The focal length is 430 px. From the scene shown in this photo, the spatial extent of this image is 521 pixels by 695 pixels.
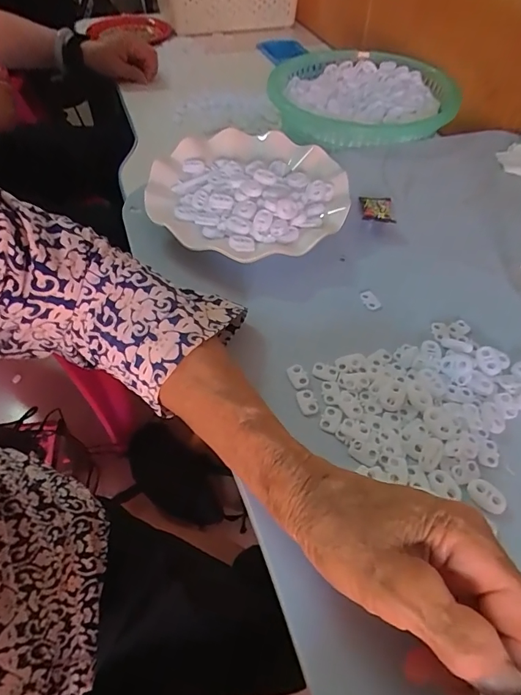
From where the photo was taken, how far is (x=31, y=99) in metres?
0.906

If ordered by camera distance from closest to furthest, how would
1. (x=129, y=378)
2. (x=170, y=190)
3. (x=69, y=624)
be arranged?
(x=129, y=378)
(x=69, y=624)
(x=170, y=190)

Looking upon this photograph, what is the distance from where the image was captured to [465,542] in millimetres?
177

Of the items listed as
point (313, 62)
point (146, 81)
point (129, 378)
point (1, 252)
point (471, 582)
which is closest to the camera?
point (471, 582)

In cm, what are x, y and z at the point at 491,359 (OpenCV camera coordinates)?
(17.0, 0.9, 31.7)

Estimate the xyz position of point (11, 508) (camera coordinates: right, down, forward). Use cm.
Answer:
(-19.0, 12.3, 33.0)

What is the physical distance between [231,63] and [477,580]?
3.488ft

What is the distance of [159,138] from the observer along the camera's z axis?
0.780m

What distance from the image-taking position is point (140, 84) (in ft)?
2.557

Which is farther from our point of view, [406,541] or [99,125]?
[99,125]

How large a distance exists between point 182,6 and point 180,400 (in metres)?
1.093

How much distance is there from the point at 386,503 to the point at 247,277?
217mm

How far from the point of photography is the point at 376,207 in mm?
411

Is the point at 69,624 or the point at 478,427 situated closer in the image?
the point at 478,427

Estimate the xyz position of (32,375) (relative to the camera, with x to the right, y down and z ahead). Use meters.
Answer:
(-0.645, 0.080, 1.218)

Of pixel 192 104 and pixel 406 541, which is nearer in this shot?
pixel 406 541

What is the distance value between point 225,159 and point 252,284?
16.1 cm

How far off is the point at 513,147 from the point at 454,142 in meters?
0.065

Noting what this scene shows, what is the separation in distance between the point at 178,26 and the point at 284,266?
3.182 feet

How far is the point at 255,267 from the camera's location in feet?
1.159

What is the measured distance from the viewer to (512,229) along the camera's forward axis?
376mm

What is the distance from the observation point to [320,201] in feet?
1.330

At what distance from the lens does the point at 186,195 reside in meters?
0.406
